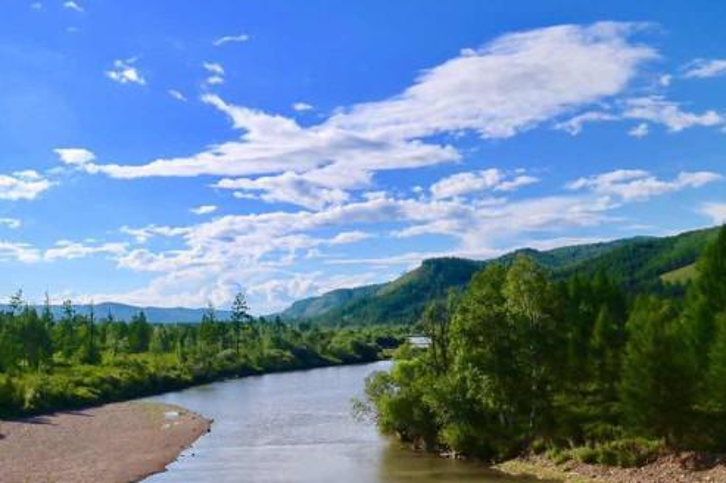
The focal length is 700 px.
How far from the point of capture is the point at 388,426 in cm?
6087

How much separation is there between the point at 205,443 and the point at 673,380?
134ft

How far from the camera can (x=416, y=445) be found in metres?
59.9

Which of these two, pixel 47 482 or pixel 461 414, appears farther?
pixel 461 414

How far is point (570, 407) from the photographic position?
56.1 metres

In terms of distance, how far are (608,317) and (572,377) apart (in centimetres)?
926

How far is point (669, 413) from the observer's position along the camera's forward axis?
147ft

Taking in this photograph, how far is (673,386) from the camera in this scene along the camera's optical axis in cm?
4503

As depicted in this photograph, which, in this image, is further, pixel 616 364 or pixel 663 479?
pixel 616 364

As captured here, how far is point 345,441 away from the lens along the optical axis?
6505 centimetres

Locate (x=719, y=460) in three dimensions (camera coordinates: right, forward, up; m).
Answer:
(20.41, 42.54, -12.76)

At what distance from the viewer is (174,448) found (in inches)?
2427

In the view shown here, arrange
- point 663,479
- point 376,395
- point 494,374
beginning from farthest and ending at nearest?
point 376,395, point 494,374, point 663,479

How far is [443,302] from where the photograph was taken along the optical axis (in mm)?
64784

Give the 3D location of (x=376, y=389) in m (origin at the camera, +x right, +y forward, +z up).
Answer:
(1.10, 63.88, -13.57)

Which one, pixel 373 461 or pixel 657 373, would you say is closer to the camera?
pixel 657 373

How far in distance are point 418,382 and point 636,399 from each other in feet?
58.7

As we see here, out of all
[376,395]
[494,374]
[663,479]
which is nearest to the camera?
[663,479]

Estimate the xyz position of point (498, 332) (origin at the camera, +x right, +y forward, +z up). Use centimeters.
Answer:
(989, 5333, -683)

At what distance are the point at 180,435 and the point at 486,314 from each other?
3501cm

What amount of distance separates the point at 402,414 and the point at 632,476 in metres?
19.6

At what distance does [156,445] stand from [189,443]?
3.10 metres

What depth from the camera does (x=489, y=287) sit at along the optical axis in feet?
188
